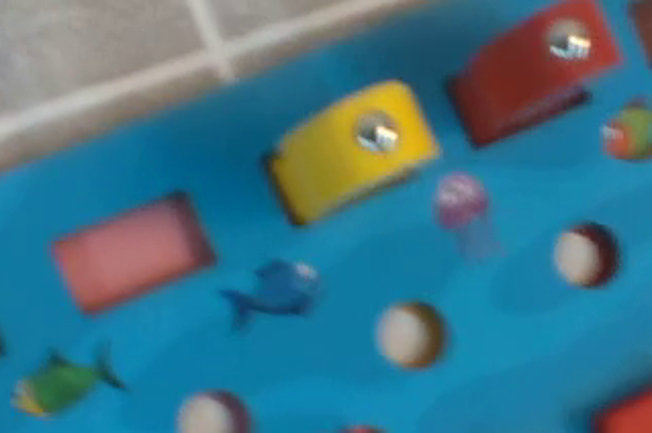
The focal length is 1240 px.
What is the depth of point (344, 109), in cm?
18.8
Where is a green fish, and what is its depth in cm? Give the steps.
Location: (60, 382)
Endpoints: (13, 398), (109, 363)
Size in the image = √((109 - 13)² + (398 - 363)²) = 102 px
Real size ≈ 1.7 cm
Distance from the camera = focal length × real size / size in the image = 1240 × 1.7 / 102 = 20.7 cm
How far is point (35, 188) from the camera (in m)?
0.214
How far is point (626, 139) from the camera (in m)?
0.236
